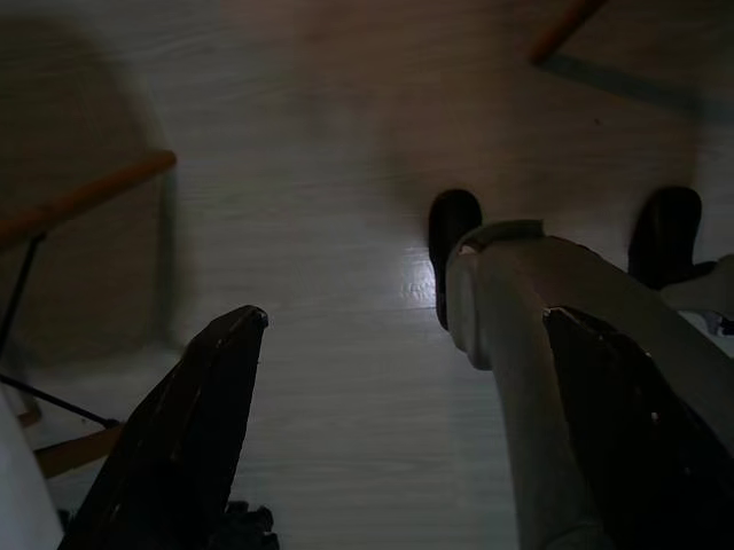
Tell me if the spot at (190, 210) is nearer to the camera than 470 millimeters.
No
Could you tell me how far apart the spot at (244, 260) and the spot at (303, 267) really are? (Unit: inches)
About 3.3 inches
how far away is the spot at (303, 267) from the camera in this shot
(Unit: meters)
About 0.650 meters
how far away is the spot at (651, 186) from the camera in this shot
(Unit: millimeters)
About 585 millimeters
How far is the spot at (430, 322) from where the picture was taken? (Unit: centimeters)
About 65.0 centimeters
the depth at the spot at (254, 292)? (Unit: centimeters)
About 66.9 centimeters
